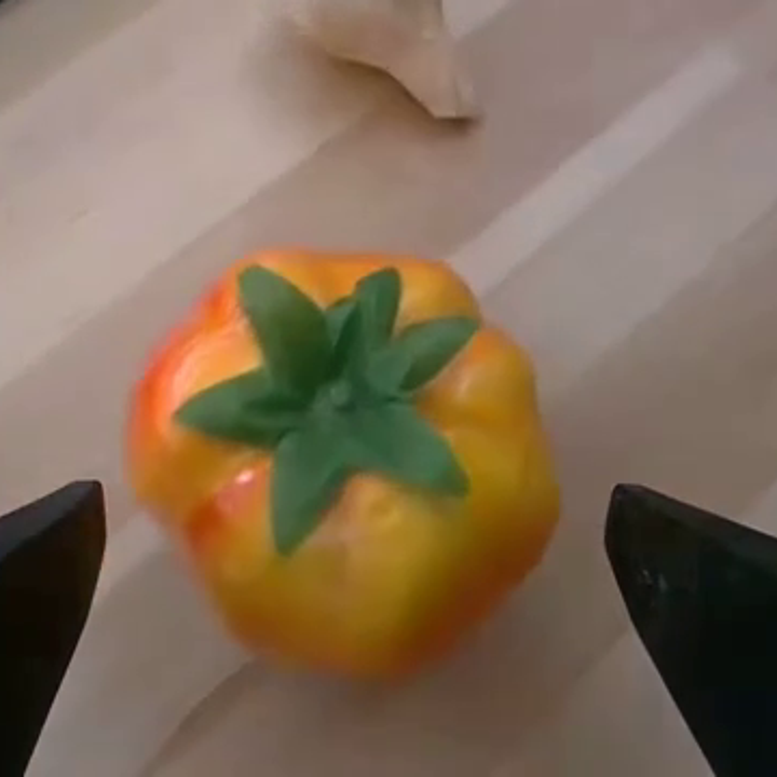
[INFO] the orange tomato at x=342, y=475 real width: 6.3 centimetres
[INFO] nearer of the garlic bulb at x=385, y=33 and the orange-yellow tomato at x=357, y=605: the orange-yellow tomato
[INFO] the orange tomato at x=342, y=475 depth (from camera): 10.5 centimetres
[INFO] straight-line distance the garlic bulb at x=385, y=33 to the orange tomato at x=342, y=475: 12.2 centimetres
